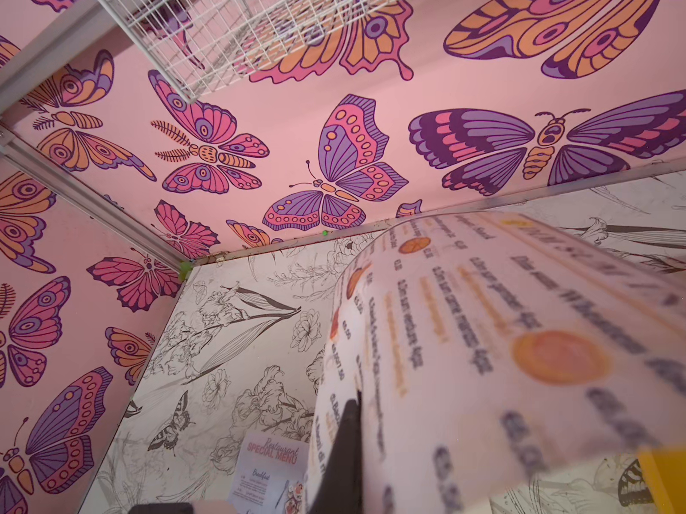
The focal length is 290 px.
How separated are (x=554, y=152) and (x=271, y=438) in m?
0.54

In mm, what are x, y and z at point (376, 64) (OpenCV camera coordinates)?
(41, -216, 343)

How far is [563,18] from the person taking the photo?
278mm

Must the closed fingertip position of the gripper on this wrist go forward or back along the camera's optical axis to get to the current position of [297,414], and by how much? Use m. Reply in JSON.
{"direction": "forward", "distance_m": 0.307}

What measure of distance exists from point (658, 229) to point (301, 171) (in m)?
0.48

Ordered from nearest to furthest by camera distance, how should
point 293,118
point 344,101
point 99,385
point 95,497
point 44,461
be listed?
point 344,101, point 293,118, point 95,497, point 44,461, point 99,385

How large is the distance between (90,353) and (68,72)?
1.506ft

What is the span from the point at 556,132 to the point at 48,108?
746 millimetres

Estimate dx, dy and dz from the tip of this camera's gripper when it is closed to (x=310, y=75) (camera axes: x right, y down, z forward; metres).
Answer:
(-0.046, -0.264, 0.270)

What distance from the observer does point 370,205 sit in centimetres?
52.2

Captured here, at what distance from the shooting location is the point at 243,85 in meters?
0.39

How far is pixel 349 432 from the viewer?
7.8 centimetres

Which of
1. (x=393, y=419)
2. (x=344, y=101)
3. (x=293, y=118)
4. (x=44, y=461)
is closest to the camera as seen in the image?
(x=393, y=419)

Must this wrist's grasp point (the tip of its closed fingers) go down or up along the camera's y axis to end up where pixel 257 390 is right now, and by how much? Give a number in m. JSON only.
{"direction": "down", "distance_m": 0.140}

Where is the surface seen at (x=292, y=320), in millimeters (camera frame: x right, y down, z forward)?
(-84, 99, 495)

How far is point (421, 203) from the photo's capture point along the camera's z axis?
0.50m

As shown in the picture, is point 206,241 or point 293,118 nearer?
point 293,118

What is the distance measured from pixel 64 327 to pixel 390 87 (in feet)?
2.24

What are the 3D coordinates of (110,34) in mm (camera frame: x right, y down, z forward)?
(-283, -255, 367)

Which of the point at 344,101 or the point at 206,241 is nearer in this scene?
the point at 344,101

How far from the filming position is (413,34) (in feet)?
1.03

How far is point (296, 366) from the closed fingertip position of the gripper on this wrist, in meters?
0.37

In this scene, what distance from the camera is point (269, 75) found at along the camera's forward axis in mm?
375

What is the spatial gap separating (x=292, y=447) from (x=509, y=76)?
50.5cm

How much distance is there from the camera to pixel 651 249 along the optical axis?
313 millimetres

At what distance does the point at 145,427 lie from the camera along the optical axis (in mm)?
512

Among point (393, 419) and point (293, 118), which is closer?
point (393, 419)
